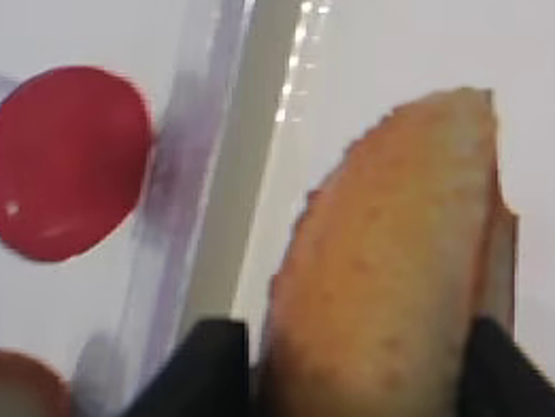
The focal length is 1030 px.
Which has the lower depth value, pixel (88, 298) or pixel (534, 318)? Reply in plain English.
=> Of pixel (88, 298) and pixel (534, 318), nearest the camera position is pixel (534, 318).
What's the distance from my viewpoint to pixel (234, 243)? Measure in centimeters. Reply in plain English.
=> Along the camera's viewing axis, pixel (234, 243) is 41.6 cm out.
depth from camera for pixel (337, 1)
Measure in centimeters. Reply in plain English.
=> In camera coordinates, pixel (337, 1) has a depth of 39.4 cm.
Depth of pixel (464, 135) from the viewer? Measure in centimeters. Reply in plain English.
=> Measured from the camera, pixel (464, 135) is 11.9 cm away.
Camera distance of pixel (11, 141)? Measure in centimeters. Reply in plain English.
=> Pixel (11, 141) lies at roughly 39.1 cm from the camera.
